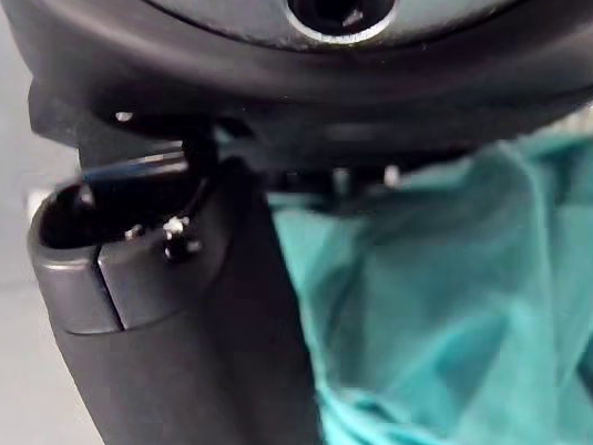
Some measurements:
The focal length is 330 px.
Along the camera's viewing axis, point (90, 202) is 63 millimeters out.
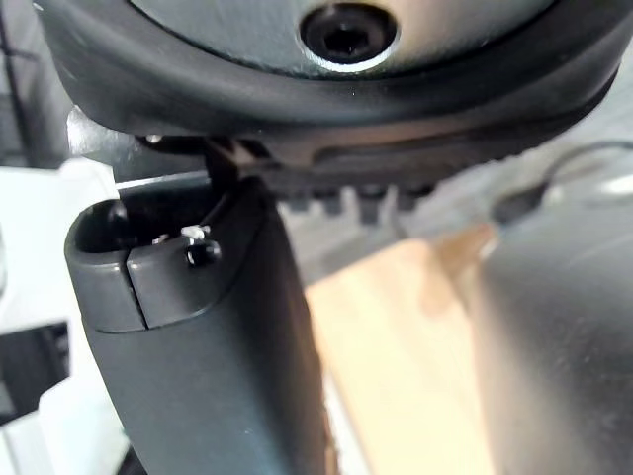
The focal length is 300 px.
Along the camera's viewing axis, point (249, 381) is 61 millimeters out.
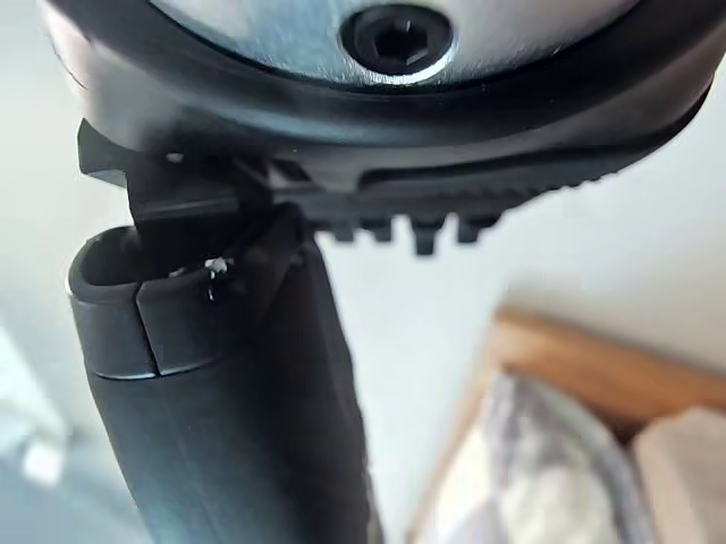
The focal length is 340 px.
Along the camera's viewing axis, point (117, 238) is 61 millimeters out.
